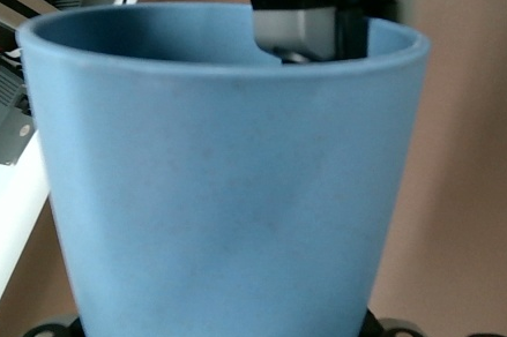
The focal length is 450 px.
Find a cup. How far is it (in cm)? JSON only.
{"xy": [226, 181], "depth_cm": 7.6}
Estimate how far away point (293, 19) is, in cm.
9.7
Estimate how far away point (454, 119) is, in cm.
45.8
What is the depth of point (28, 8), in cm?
44.1
